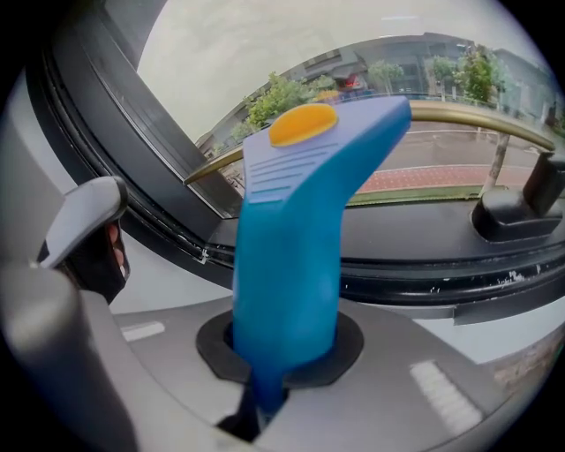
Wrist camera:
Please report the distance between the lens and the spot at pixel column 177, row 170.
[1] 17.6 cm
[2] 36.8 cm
1
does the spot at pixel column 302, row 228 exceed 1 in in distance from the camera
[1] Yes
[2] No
1
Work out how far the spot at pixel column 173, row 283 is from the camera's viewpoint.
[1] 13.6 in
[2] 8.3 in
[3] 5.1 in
2
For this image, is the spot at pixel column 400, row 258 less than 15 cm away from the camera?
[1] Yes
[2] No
1
